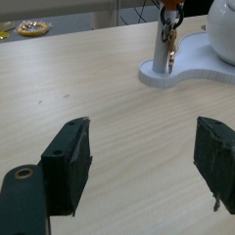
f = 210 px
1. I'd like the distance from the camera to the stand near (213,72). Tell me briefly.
30.2 cm, roughly.
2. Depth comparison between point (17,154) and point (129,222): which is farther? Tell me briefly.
That would be point (17,154).
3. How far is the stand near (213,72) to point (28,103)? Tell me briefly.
Roughly 25.5 cm.
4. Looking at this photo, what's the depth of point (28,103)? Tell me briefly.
The camera is 26.2 cm from point (28,103).
